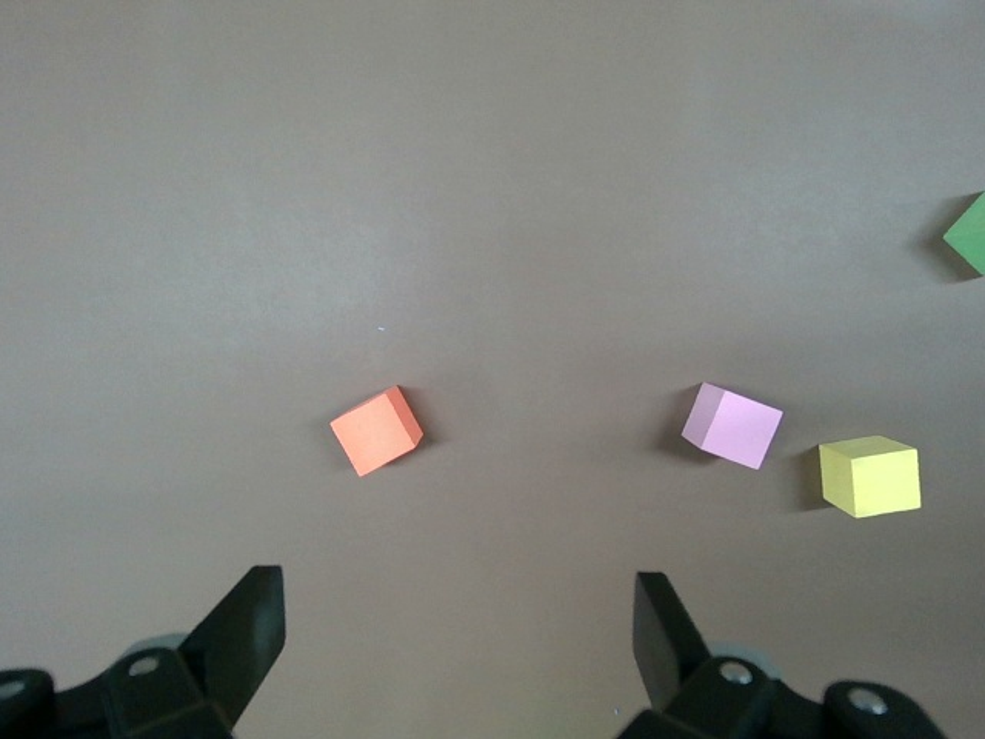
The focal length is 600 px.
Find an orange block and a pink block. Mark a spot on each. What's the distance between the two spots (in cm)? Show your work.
Orange block: pixel (376, 430), depth ≈ 57.0 cm
Pink block: pixel (733, 424), depth ≈ 56.0 cm
Offset in the image plane ≈ 33.8 cm
Depth offset = 57.0 − 56.0 = 1.0 cm
Distance = √(offset in the image plane² + depth offset²) = √(33.8² + 1.0²) = 33.8 cm
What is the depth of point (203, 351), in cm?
62.0
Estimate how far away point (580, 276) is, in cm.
60.7
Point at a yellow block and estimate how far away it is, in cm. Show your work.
Pixel: (868, 478)
Edge pixels: (864, 438), (874, 514)
Apparent size = √((874 − 864)² + (514 − 438)²) = 77 px
True size ≈ 7.9 cm
Distance = focal length × true size / apparent size = 600 × 7.9 / 77 = 61.6 cm
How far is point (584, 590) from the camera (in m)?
0.648
